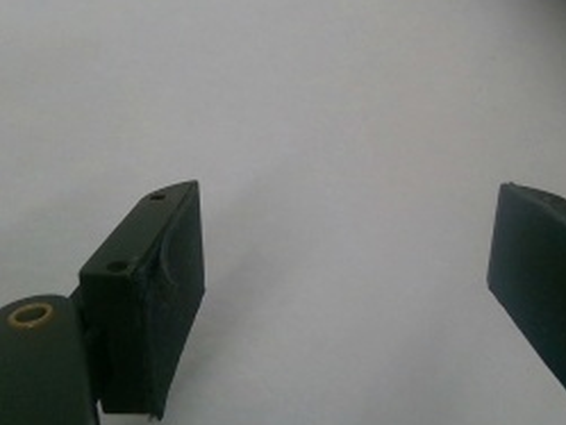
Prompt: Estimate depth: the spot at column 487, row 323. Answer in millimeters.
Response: ~174 millimeters

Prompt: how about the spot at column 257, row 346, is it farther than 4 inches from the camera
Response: Yep

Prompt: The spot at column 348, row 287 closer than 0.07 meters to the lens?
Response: Nope

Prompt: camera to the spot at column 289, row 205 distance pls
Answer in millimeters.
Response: ~168 millimeters

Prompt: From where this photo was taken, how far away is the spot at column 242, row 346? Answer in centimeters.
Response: ~14.1 centimeters

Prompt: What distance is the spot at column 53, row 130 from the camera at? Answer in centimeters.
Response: ~15.1 centimeters

